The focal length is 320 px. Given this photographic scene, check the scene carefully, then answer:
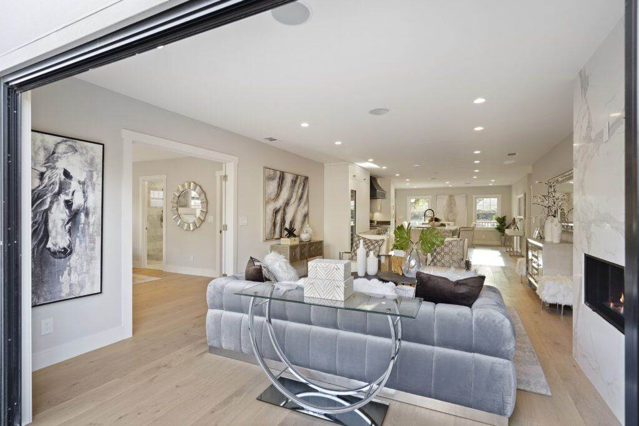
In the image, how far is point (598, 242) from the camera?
2.38 metres

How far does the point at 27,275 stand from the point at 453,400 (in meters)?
2.74

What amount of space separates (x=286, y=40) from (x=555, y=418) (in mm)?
3100

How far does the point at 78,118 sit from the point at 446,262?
237 inches

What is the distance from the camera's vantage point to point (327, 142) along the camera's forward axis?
5.48 meters

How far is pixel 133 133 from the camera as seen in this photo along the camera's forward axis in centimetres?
351

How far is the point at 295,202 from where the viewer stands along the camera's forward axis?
6566mm

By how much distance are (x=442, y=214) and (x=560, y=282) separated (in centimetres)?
1048

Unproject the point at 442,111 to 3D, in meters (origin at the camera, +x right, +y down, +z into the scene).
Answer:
(1.45, -1.20, 3.81)

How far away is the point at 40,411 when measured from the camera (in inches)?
84.1

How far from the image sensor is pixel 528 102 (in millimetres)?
3543

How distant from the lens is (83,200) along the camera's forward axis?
9.95 ft

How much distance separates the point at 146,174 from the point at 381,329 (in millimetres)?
6967

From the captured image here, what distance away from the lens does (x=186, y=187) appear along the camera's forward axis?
6.84 metres

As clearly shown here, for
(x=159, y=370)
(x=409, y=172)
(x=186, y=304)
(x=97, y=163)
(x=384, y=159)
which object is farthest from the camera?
(x=409, y=172)

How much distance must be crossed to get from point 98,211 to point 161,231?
5.15 m

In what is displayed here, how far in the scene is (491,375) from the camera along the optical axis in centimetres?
193

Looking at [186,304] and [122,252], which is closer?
[122,252]

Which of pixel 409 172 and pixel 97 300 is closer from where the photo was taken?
pixel 97 300

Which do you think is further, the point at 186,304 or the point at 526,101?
the point at 186,304

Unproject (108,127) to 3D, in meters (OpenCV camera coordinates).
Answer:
(-2.13, -0.86, 3.28)

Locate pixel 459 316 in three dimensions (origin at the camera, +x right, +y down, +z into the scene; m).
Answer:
(0.88, 0.65, 2.03)

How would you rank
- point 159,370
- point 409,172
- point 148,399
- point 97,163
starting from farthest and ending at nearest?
point 409,172 > point 97,163 > point 159,370 > point 148,399
